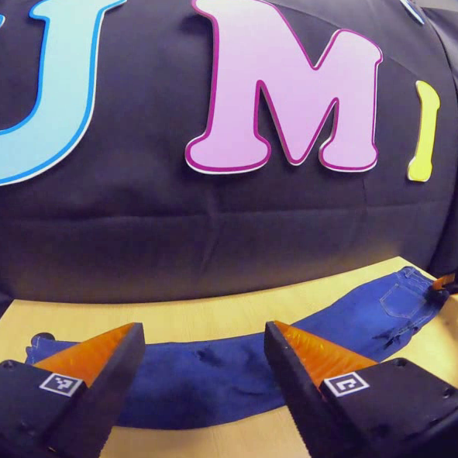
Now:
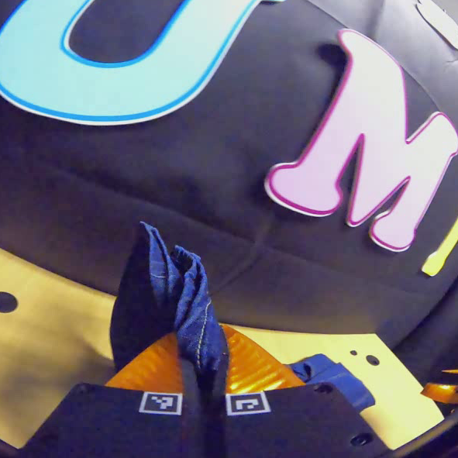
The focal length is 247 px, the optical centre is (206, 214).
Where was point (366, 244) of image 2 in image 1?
[325, 175]
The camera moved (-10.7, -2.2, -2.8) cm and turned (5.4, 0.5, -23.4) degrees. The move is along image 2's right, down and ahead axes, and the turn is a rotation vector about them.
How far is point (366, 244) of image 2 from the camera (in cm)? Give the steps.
Same point in image 1: (325, 175)
Lens distortion: too large to triangulate
Depth ≈ 38.0 cm
